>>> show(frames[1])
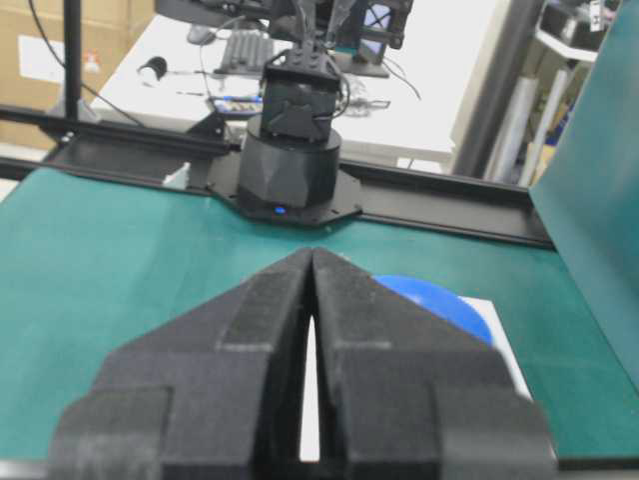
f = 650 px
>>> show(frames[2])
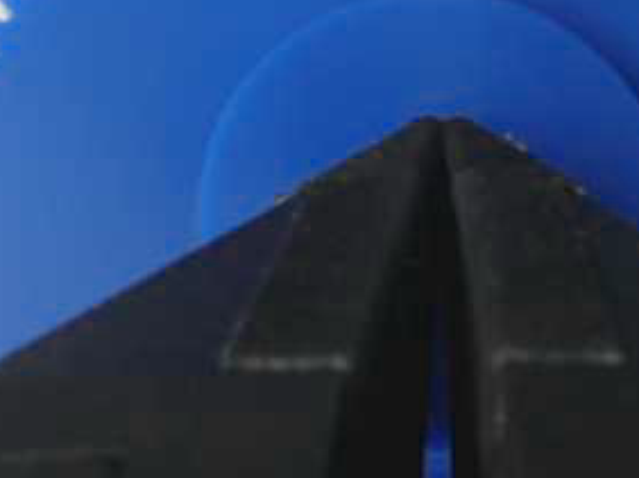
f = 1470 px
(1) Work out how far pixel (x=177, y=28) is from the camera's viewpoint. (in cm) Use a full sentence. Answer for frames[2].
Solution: The camera sees pixel (x=177, y=28) at a depth of 17.3 centimeters.
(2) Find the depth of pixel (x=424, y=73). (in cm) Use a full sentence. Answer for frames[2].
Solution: Pixel (x=424, y=73) has a depth from the camera of 16.5 centimeters.
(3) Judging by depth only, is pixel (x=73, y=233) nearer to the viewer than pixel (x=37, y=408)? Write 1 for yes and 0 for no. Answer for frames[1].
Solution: 0
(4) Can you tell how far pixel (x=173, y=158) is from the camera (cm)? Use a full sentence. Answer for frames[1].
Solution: Pixel (x=173, y=158) is at a depth of 80.8 centimeters.
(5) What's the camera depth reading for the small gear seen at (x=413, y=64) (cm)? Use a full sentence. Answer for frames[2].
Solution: The small gear seen at (x=413, y=64) lies at roughly 16.5 centimeters from the camera.
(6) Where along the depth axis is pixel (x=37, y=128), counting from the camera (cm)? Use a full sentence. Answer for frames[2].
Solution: The camera depth at pixel (x=37, y=128) is 17.3 centimeters.
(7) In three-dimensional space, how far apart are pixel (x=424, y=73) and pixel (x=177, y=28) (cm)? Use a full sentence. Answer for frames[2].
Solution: Pixel (x=177, y=28) lies at a distance from pixel (x=424, y=73) of about 3.0 centimeters.
